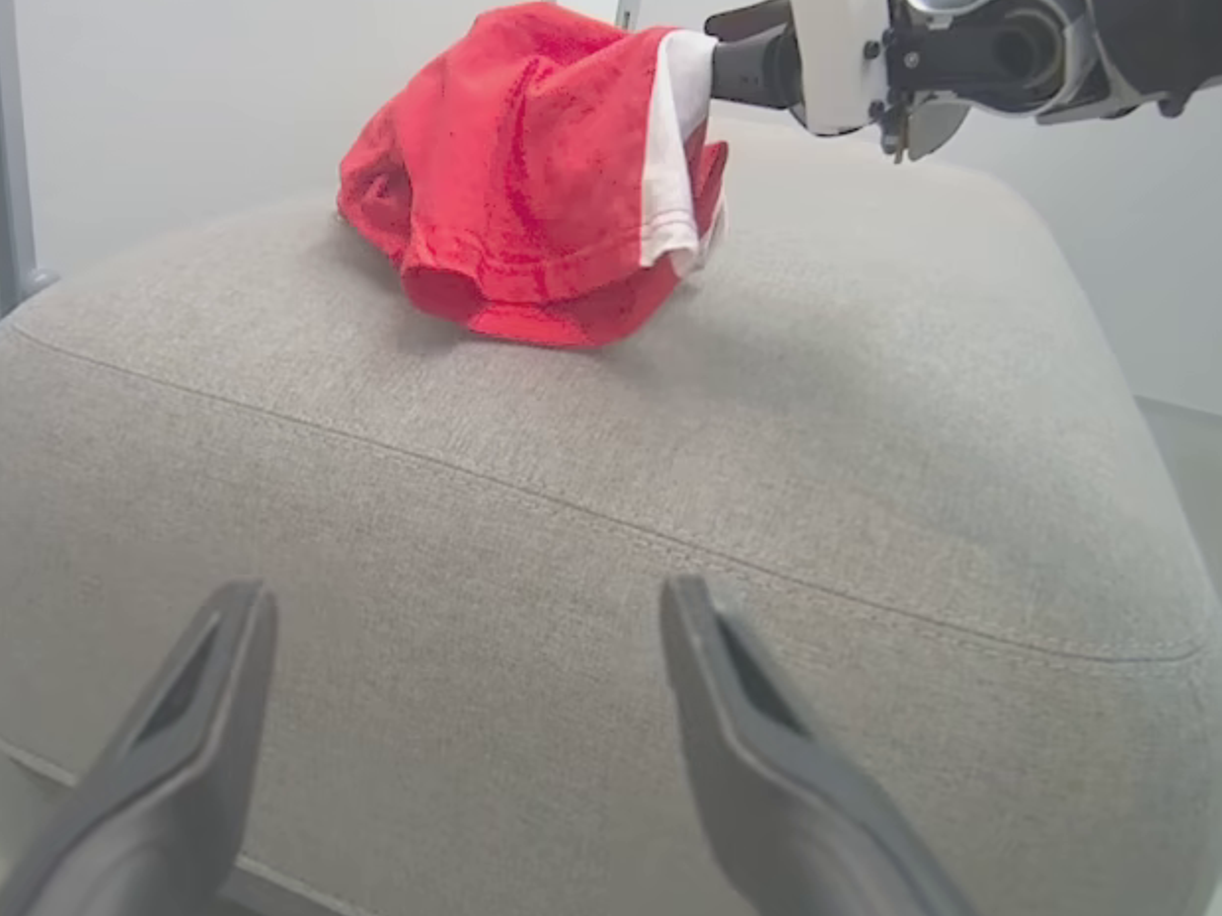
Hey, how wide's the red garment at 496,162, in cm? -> 13.3 cm
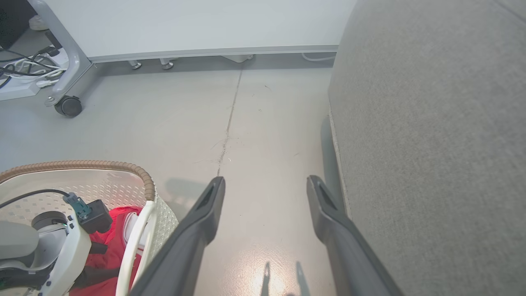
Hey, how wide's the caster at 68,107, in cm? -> 6.1 cm
